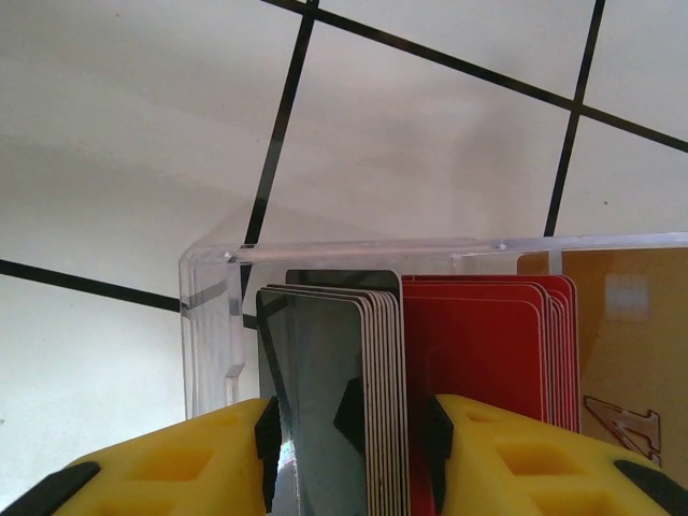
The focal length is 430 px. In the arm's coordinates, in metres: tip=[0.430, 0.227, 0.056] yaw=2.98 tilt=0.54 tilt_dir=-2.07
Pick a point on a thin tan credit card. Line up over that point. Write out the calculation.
Thin tan credit card: pixel (631, 289)
Going straight down, the gripper lands at: (353, 419)
Error right in the picture ≈ 0.060 m
Error up in the picture ≈ 0.027 m
Picture right, in the arm's axes = (cos(yaw), sin(yaw)) = (cos(2.98), sin(2.98)) = (-0.987, 0.161)
Picture up, in the arm's axes = (-sin(yaw), cos(yaw)) = (-0.161, -0.987)
Move = error right × picture right + error up × picture up = 0.060 × (-0.987, 0.161) + 0.027 × (-0.161, -0.987) = (-0.064, -0.017) m
Goal = tip + move = (0.430, 0.227) + (-0.064, -0.017) = (0.366, 0.210) m
Length of the move = √((-0.064)² + (-0.017)²) = 0.066 m
Lined up already (within 0.02 m)? 0.066 ≥ 0.02, so no
